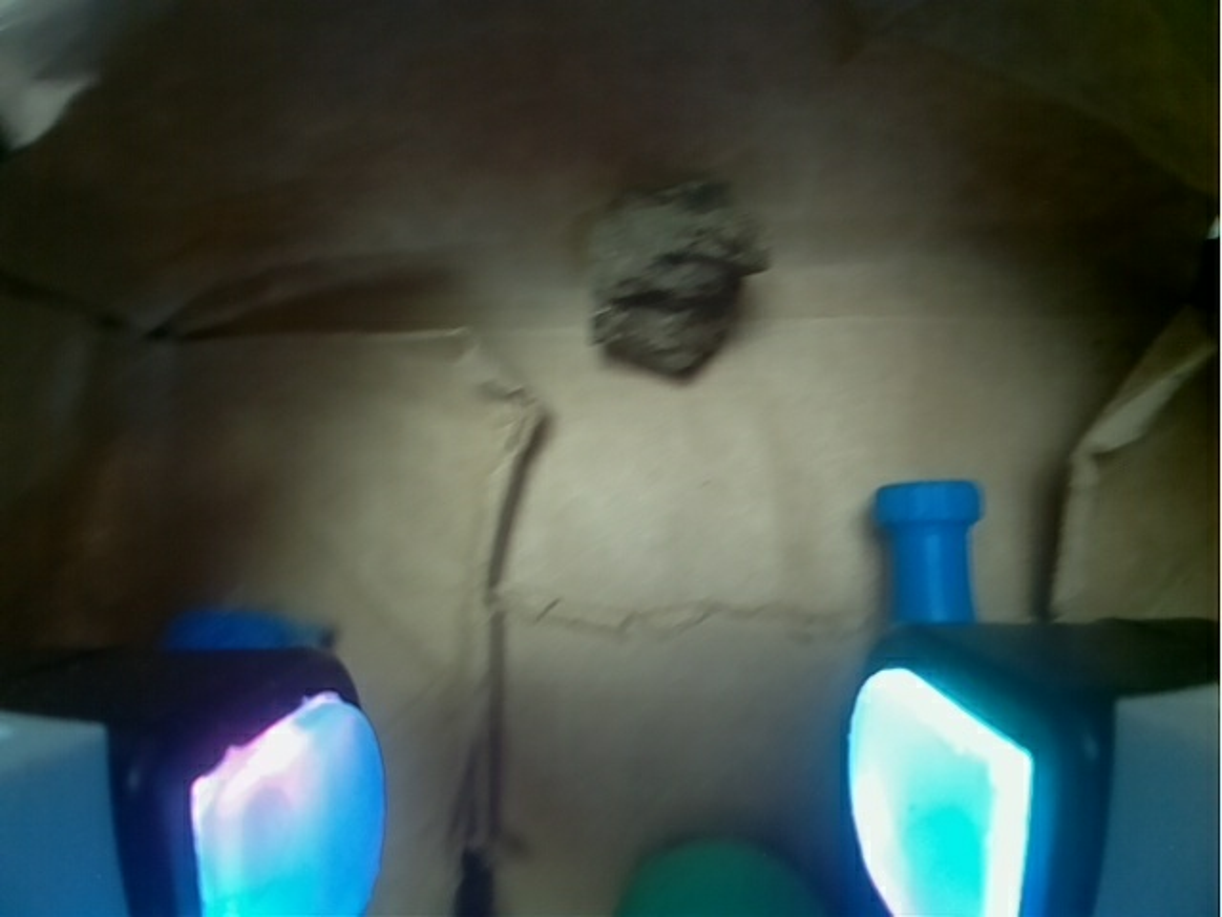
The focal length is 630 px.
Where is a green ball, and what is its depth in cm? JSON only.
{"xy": [716, 885], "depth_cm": 9.6}
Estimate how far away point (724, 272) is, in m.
0.107
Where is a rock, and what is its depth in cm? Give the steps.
Position in the image: (667, 277)
Edge pixels: (678, 184), (678, 377)
Span in pixels = 377 - 184 = 193 px
Physical span ≈ 3.6 cm
Depth = focal length · physical span / span in pixels = 630 · 3.6 / 193 = 11.8 cm
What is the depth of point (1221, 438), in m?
0.113
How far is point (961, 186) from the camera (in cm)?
11.9
